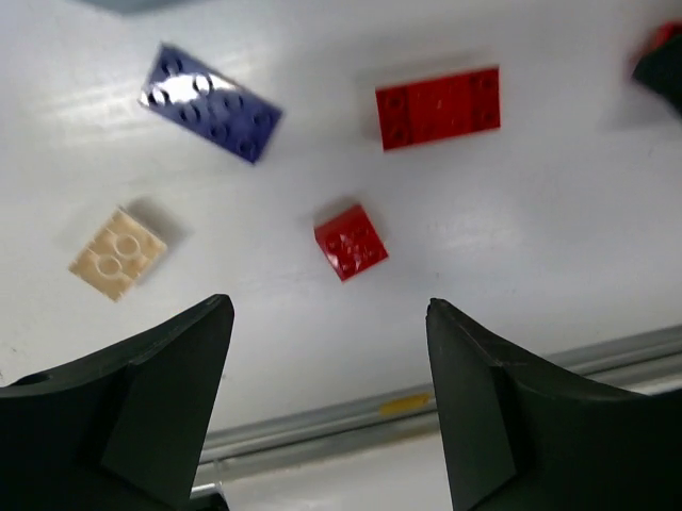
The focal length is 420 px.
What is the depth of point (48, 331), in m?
0.25
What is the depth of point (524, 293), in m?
0.28
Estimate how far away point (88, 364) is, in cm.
8.6
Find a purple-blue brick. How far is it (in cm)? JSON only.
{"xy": [183, 89], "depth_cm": 20.5}
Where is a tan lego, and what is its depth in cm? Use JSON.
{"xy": [124, 249], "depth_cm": 21.9}
